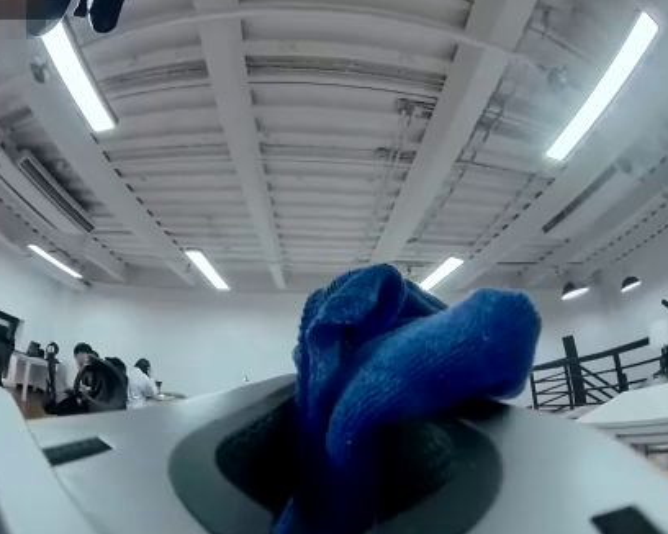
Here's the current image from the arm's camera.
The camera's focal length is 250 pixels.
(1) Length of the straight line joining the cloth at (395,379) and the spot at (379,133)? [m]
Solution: approximately 2.14 m
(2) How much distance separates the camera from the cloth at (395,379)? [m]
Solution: approximately 0.07 m
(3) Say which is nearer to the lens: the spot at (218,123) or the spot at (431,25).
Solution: the spot at (431,25)
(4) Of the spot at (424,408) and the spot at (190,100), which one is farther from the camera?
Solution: the spot at (190,100)
